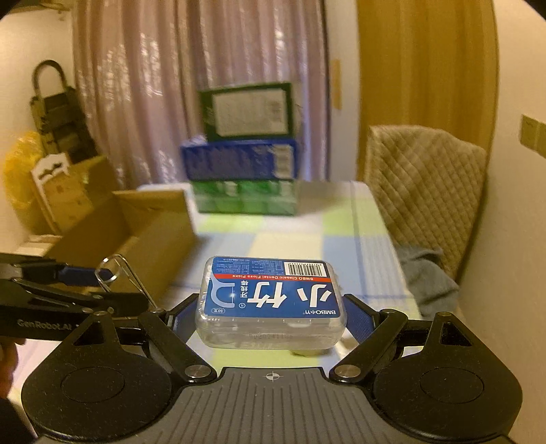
How far away from the viewer does point column 96, row 325 sit? Roughly is fine.
Approx. 7 cm
In this picture, how far from the camera is point column 357, row 172? Roughly is fine.
Approx. 75 cm
I want to know how far point column 280, row 354 is from the camera. Roughly is fine.
Approx. 33 cm
What is the direct line distance between point column 96, row 325 and point column 84, row 151? Roughly is fine.
Approx. 220 cm
depth from camera for point column 470, row 182
Roughly is fine.
Approx. 62 cm
Who's farther from the camera here, point column 84, row 151 or point column 337, row 251?
Point column 84, row 151
Q: distance between point column 337, row 251 and point column 280, row 354? Roughly is fine.
Approx. 25 cm
